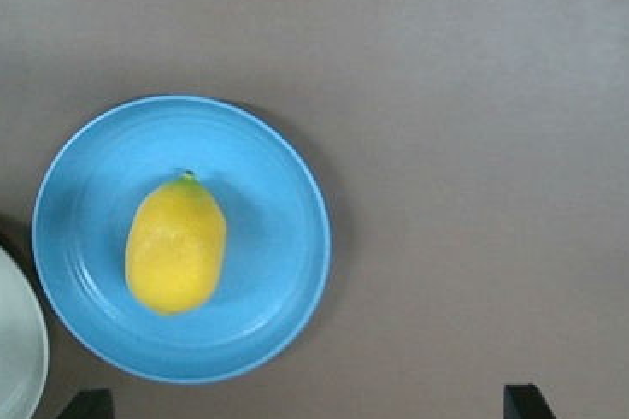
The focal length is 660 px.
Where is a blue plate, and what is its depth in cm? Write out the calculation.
Pixel: (265, 289)
Endpoints: (33, 240), (330, 240)
Span in pixels = 330 − 33 = 297 px
True span ≈ 19.9 cm
Depth = focal length × true span ÷ span in pixels = 660 × 19.9 ÷ 297 = 44.2 cm
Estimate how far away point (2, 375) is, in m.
0.47
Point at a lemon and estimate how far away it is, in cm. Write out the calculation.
Pixel: (176, 243)
Endpoints: (166, 313), (186, 174)
Span in pixels = √((186 − 166)² + (313 − 174)²) = 140 px
True span ≈ 8.8 cm
Depth = focal length × true span ÷ span in pixels = 660 × 8.8 ÷ 140 = 41.5 cm
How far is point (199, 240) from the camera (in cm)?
40.4
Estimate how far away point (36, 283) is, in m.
0.47
